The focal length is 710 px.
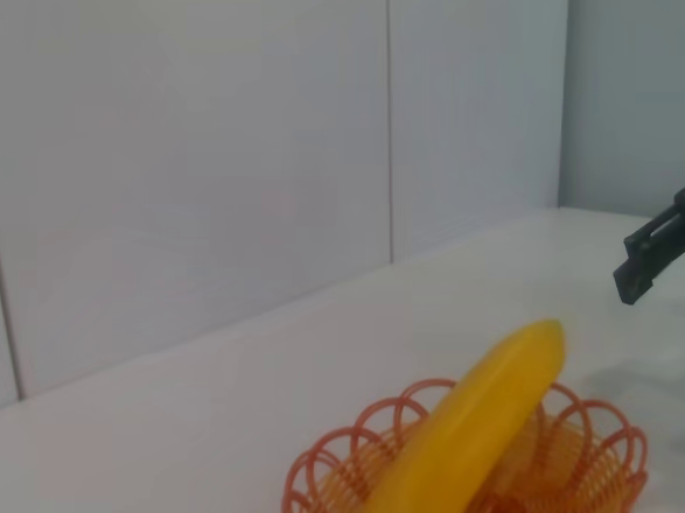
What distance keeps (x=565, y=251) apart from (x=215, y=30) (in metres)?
0.438

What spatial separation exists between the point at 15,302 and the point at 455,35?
1.601 ft

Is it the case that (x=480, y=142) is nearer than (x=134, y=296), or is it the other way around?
(x=134, y=296)

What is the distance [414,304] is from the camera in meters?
0.613

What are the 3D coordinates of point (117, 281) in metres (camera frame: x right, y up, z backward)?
(-0.155, -0.017, -0.489)

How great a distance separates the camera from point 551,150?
0.918 metres

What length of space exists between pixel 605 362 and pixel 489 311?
117 mm

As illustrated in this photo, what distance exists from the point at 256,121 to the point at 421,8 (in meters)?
0.224

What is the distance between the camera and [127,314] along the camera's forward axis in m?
0.502

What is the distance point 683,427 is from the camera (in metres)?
0.411

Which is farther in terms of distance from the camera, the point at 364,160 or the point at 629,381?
the point at 364,160

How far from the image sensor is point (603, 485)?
0.321 m

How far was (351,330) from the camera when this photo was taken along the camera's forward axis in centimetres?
56.0

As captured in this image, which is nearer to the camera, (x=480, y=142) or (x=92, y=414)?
(x=92, y=414)

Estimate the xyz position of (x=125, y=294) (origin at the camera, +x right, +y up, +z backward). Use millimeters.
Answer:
(-152, -27, -496)

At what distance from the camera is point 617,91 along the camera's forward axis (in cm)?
87.6

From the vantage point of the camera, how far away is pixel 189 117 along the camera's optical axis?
503mm
